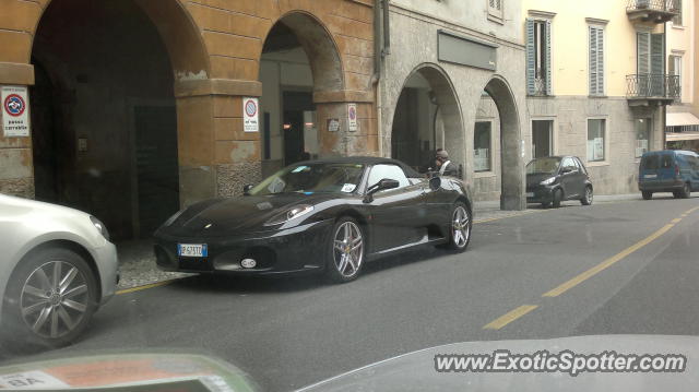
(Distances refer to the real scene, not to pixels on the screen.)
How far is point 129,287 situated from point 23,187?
172 centimetres

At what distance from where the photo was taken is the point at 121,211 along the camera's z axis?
531 inches

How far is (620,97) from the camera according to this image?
109 feet

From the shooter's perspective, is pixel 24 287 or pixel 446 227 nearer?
pixel 24 287

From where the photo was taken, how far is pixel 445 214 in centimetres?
988

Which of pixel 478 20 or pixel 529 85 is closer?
pixel 478 20

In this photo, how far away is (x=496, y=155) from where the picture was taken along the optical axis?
27.5 metres

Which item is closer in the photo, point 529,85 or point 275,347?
point 275,347

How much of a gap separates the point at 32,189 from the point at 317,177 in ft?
10.5

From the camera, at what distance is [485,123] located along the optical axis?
1078 inches

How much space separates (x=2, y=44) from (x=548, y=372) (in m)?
7.86

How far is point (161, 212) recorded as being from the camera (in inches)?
563

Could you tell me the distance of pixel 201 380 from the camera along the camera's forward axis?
178 cm

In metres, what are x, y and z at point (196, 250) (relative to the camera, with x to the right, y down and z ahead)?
(-1.47, 0.52, 7.18)

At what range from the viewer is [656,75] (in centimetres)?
3447

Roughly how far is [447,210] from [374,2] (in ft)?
21.5

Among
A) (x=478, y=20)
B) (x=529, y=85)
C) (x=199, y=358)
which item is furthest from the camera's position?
(x=529, y=85)

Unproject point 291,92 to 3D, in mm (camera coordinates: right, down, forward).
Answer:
(-1405, -2495, 18047)

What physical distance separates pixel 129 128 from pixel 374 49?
16.3 feet

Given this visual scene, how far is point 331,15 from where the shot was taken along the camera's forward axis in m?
13.6

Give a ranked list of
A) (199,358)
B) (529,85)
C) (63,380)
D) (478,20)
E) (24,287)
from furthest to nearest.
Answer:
(529,85) > (478,20) > (24,287) > (199,358) > (63,380)

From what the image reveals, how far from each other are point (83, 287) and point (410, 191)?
15.3 feet

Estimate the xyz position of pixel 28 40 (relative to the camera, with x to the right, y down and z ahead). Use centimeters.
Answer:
(-361, -175, 845)
